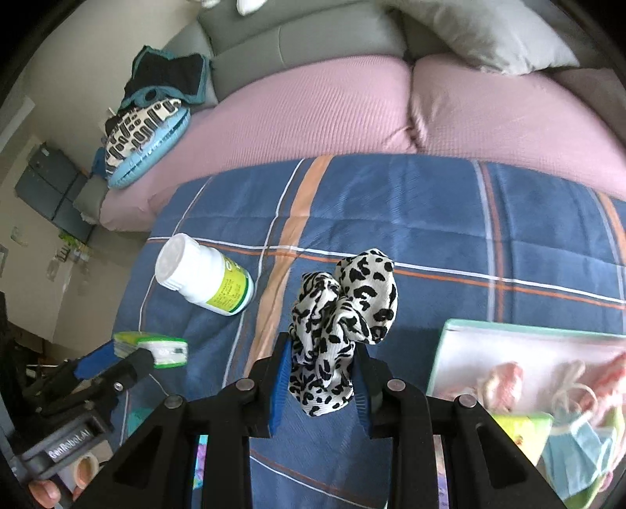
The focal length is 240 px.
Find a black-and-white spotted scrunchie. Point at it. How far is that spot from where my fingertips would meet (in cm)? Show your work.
Where the fingertips would meet: pixel (319, 342), depth ≈ 12.9 cm
Black-and-white spotted scrunchie: pixel (348, 306), depth ≈ 9.6 cm
Ahead = object depth - fingertip depth = 9.6 - 12.9 = -3.3 cm
Right of the fingertips ≈ 1.2 cm
Down from the fingertips ≈ -2.4 cm
Total distance = √(ahead² + right² + down²) = √((-3.3)² + 1.2² + (-2.4)²) = 4.3 cm
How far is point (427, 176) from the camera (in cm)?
22.9
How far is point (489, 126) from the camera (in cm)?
23.4
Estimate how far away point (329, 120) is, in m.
0.35
